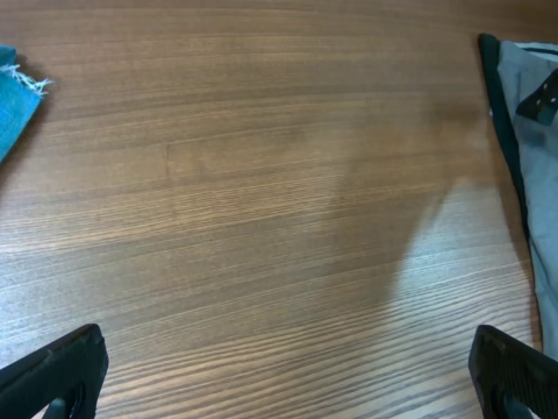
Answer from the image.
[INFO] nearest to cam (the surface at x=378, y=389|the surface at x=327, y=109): the surface at x=378, y=389
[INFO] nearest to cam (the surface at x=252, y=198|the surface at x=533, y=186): the surface at x=252, y=198
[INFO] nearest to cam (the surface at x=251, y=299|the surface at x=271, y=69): the surface at x=251, y=299
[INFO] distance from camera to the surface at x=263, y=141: 46 centimeters
